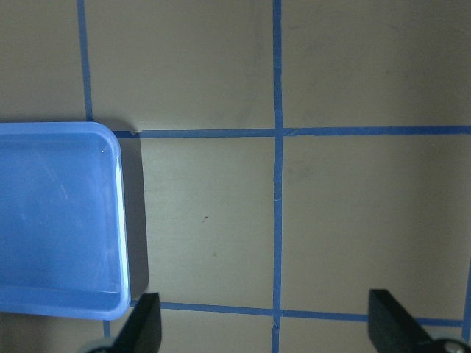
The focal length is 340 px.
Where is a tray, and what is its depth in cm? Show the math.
Pixel: (58, 221)
Edges: (65, 122), (65, 317)
Size in the image = 317 − 122 = 195 px
Real size ≈ 26.4 cm
Distance from the camera = focal length × real size / size in the image = 340 × 26.4 / 195 = 46.0 cm
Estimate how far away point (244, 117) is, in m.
0.421
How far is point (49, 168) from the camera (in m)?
0.462
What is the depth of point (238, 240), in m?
0.449
